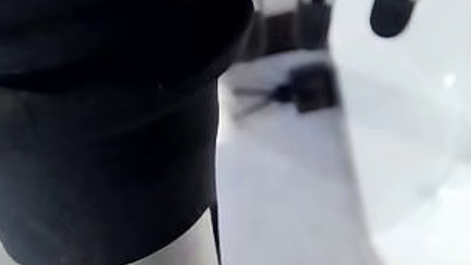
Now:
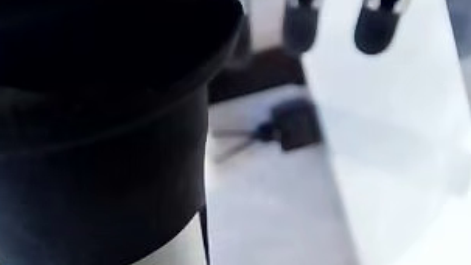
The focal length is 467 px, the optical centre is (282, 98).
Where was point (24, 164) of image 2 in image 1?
on the gripper
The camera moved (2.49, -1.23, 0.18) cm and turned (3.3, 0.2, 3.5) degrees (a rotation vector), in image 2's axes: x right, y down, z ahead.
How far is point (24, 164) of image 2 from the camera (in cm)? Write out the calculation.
Same point in image 1: it moves with the camera, so can't triangulate
Depth ~ 6.2 cm
